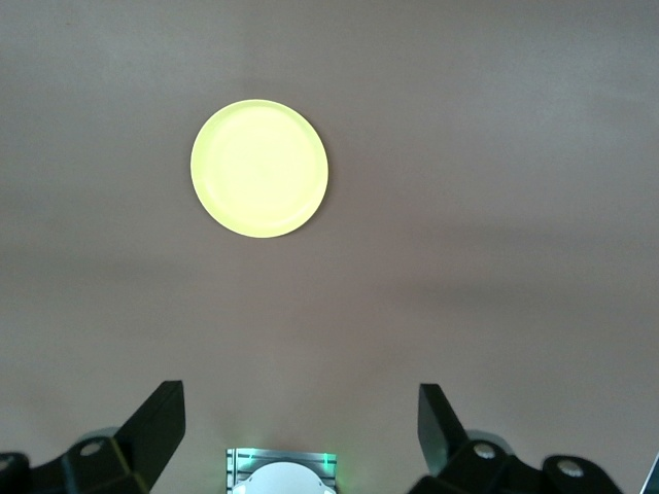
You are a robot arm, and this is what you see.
Query: Of point x=58, y=477 and point x=464, y=224, which sits deeper in the scene?
Result: Point x=464, y=224 is further.
Query: please estimate depth for point x=393, y=25
Round it.
Result: The depth is 50 cm.
Query: Work out how far point x=302, y=323 is from the camera's viewpoint. Round it.
Result: The depth is 62 cm.
